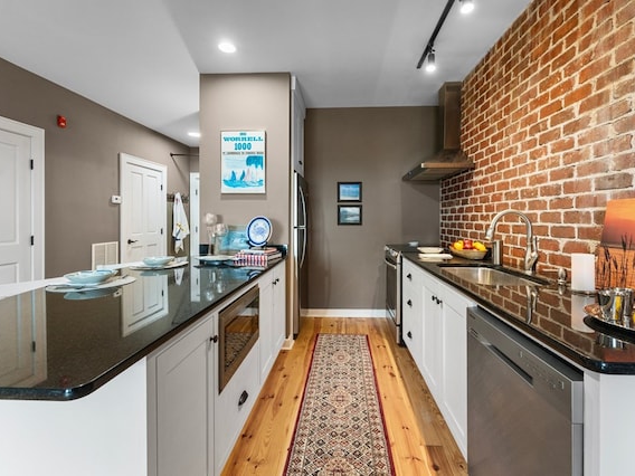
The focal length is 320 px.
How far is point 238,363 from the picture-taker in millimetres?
1613

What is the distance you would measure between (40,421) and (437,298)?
1729 millimetres

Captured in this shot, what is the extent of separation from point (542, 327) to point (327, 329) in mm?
2849

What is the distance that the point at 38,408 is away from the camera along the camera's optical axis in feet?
2.59

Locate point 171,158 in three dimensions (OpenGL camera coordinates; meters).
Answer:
(-2.51, 1.38, -5.69)

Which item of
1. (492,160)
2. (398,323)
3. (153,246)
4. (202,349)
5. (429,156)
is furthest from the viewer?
(153,246)

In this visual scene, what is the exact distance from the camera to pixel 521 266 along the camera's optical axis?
207cm

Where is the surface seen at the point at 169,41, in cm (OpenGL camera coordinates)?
(-119, 159, -266)

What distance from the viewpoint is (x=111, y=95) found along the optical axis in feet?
12.5

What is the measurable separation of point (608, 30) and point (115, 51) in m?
3.44

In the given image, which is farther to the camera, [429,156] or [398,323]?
[429,156]

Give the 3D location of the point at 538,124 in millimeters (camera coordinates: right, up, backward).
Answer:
(1341, 687, -1886)

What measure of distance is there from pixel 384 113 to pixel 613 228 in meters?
3.08

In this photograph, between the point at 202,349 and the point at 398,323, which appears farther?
the point at 398,323

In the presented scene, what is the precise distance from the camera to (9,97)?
304 cm

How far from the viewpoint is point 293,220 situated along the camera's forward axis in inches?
122

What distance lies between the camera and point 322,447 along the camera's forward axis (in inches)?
67.5

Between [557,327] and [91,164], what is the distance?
477 centimetres

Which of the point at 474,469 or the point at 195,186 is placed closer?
the point at 474,469

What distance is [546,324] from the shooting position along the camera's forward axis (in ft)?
3.01

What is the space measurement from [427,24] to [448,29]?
0.19 meters

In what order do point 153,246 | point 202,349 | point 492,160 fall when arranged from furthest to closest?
point 153,246
point 492,160
point 202,349

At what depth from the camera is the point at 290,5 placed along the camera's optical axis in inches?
83.5
